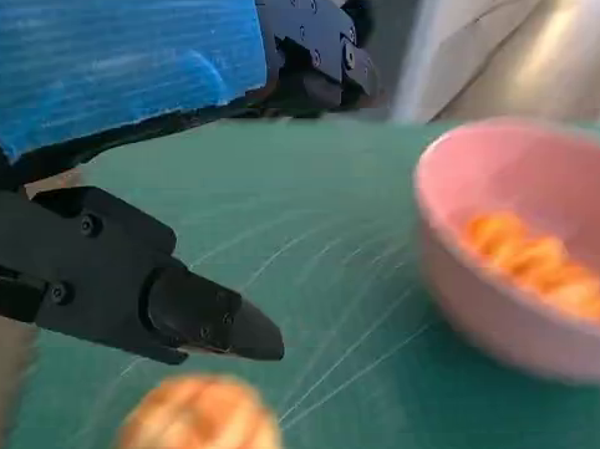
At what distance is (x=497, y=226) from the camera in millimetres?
332

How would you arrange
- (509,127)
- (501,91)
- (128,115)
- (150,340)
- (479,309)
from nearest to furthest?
(128,115) → (150,340) → (479,309) → (509,127) → (501,91)

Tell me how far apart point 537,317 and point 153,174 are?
31.6 cm

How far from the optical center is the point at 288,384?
28.6cm

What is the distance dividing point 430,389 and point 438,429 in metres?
0.025

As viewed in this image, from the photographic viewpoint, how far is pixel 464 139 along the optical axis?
348 millimetres

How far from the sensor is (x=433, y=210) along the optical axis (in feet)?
0.889

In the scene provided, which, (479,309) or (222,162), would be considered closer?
(479,309)

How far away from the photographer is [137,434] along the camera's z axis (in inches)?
8.13

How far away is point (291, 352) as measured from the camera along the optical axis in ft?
0.996

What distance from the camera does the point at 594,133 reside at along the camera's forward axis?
0.595 meters

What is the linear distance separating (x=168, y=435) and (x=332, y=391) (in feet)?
0.368

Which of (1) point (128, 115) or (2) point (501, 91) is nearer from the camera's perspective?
(1) point (128, 115)

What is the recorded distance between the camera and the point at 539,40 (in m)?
1.983

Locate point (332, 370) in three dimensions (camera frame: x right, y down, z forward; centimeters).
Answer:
(2.0, 8.9, 29.8)

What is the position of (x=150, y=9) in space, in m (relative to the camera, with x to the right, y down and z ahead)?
(-0.019, -0.028, 0.062)

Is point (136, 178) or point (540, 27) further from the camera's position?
point (540, 27)

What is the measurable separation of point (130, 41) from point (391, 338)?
11.41 inches

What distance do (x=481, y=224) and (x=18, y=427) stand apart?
304 millimetres

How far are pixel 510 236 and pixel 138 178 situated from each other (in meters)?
0.295

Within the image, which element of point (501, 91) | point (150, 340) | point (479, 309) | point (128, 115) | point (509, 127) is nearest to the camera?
point (128, 115)

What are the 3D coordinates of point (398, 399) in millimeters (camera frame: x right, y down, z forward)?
(58, 104, 289)

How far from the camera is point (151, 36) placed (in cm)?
6.2
